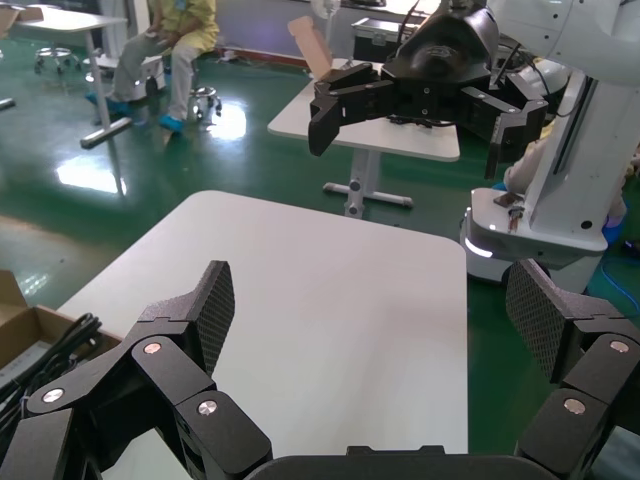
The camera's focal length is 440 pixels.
Compared with pixel column 112, row 288, is pixel column 232, row 52 closer to the camera? No.
Please tell me the depth of pixel column 563, row 401 as seen from the camera. Report lengths in m. Use a full sentence. Pixel column 563, row 401 appears at a camera distance of 0.08 meters.
What's the straight distance from pixel column 48, row 96 over to pixel column 520, row 384? Report lengths in m. Use a full sentence. Going straight from pixel column 48, row 96 to pixel column 520, row 384 covers 4.17 meters.
Say the depth of pixel column 237, row 57. Report lengths in m. Use a full sentence. In this image, the depth of pixel column 237, row 57 is roughly 4.91 meters.
I'd like the distance from the camera to pixel column 581, row 245. Report lengths in m. Use a full sentence. In this image, the depth of pixel column 581, row 245 is roughly 1.73 meters.
